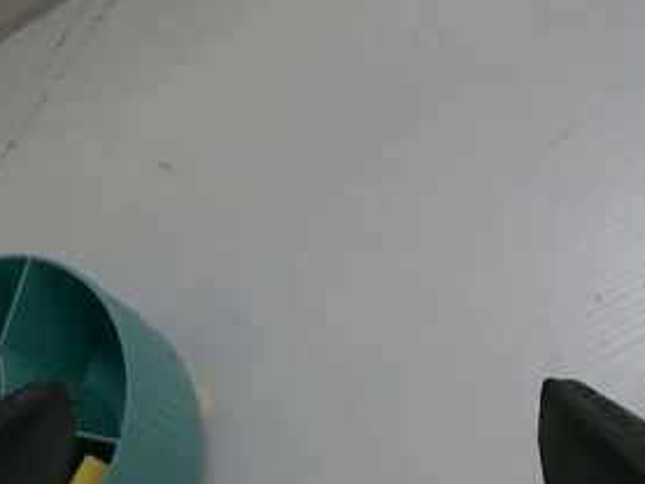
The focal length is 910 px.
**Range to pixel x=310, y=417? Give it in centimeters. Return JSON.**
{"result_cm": 44}

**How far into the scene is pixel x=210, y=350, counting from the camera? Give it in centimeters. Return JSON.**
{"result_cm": 47}

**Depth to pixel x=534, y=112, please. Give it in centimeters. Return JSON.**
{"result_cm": 47}

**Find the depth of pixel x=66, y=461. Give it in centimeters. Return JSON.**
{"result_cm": 15}

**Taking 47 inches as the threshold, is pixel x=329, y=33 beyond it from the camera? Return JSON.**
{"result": false}

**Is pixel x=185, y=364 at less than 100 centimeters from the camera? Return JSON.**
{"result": true}

